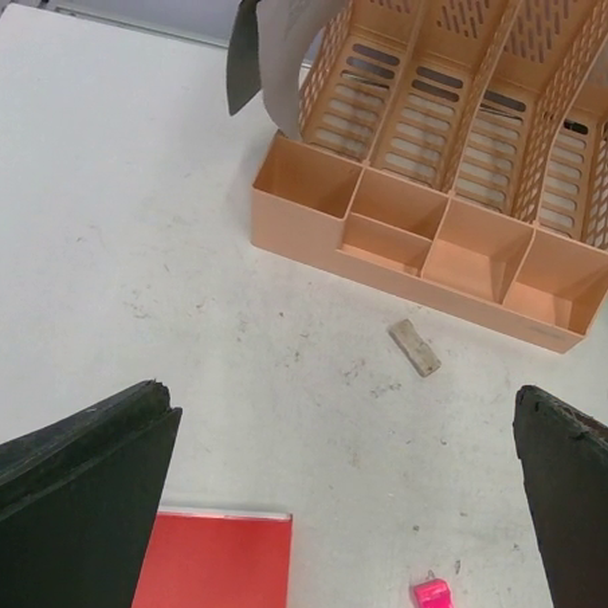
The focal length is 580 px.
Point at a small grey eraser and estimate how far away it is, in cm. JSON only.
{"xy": [416, 349], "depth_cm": 53.7}
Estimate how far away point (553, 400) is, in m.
0.127
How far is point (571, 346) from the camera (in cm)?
55.9
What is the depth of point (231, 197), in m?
0.578
